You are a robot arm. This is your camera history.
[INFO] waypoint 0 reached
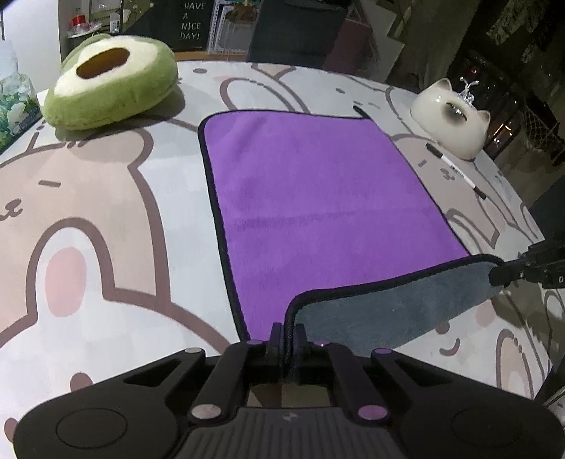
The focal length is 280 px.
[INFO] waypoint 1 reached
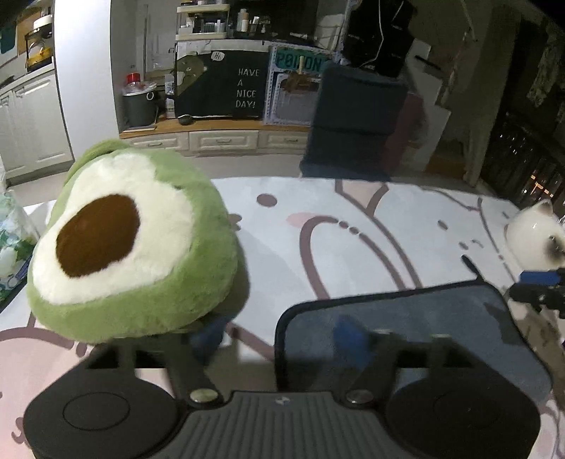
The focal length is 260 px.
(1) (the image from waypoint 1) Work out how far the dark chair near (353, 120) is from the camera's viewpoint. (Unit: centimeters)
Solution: ~88.2 centimetres
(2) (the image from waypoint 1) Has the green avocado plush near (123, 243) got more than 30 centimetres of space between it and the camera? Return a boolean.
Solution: false
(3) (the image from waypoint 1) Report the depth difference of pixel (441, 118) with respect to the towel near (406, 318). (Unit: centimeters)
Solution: ~154.6 centimetres
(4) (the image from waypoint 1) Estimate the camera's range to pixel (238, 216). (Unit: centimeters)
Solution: ~28.3 centimetres
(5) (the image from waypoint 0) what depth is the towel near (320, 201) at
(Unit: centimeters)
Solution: ~28.6 centimetres
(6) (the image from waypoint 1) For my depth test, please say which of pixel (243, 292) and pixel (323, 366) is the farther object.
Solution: pixel (243, 292)
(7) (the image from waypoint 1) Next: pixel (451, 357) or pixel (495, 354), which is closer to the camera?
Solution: pixel (451, 357)
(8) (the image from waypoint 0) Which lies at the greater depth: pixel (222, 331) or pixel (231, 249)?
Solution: pixel (231, 249)
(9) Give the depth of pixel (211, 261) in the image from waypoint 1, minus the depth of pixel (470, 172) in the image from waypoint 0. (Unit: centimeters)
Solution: -31.8 centimetres
